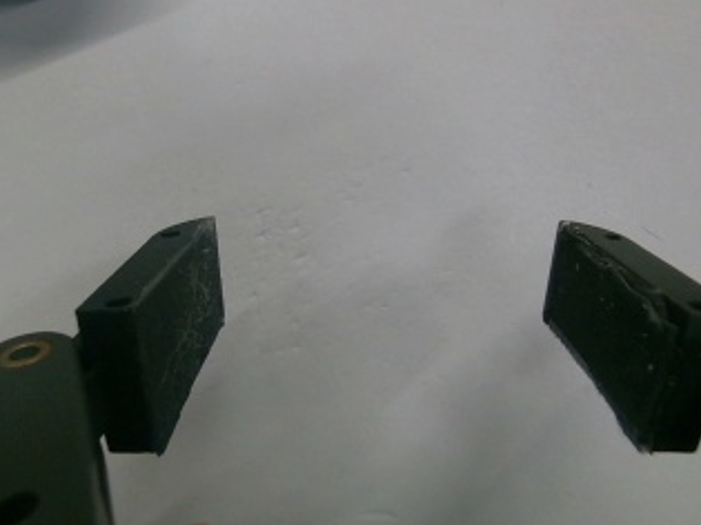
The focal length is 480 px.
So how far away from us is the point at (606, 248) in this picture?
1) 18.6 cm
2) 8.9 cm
2
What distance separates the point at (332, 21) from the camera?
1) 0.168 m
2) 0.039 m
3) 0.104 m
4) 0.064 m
1
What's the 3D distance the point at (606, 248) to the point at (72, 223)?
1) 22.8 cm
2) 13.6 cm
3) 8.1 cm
2
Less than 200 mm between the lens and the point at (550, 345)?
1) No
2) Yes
2
